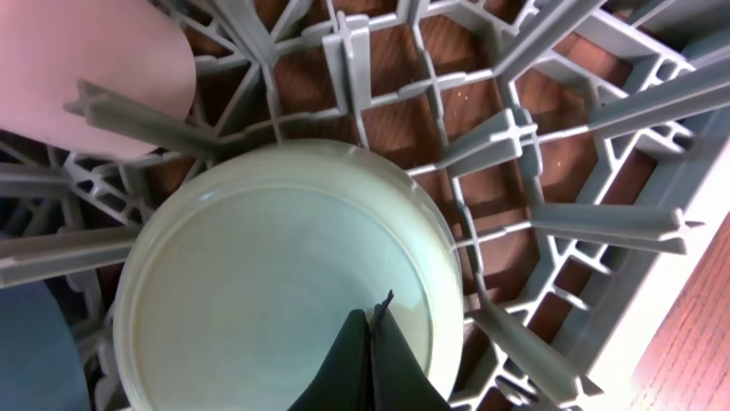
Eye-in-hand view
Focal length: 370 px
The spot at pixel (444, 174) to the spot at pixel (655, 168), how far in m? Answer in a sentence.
The spot at pixel (444, 174) and the spot at pixel (655, 168) are 0.109 meters apart.
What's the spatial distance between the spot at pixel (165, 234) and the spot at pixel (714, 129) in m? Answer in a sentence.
The estimated distance from the spot at pixel (714, 129) to the spot at pixel (165, 234) is 0.231 meters.
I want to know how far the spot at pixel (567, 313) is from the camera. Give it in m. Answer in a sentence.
Along the camera's viewing axis, the spot at pixel (567, 313) is 0.191 meters out.
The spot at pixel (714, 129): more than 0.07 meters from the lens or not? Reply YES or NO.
YES
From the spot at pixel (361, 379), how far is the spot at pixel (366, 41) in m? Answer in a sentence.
Between the spot at pixel (361, 379) and the spot at pixel (366, 41), the distance is 0.088 meters.
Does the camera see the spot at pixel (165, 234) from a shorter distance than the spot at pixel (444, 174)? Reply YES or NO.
YES
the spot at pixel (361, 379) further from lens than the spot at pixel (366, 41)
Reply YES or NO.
NO
